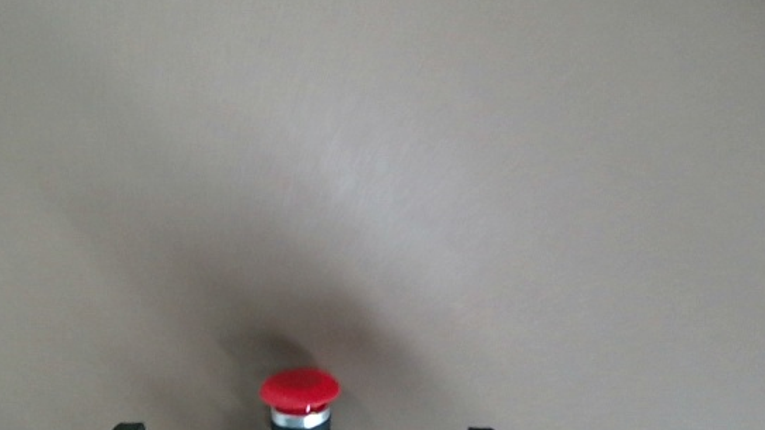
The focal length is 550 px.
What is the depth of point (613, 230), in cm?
28.2
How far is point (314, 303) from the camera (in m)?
0.280
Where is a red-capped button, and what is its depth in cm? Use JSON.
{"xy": [297, 391], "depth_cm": 25.4}
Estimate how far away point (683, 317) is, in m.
0.285
